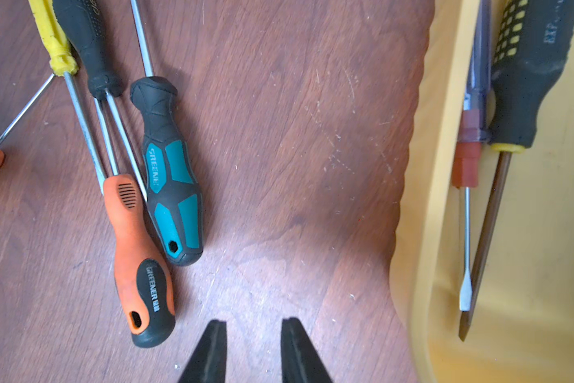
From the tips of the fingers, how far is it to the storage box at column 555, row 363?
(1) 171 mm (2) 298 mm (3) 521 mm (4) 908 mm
1

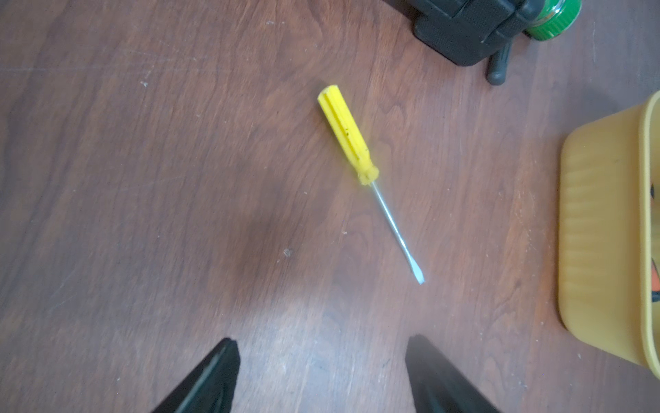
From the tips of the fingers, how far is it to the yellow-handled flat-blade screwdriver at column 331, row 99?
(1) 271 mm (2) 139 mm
2

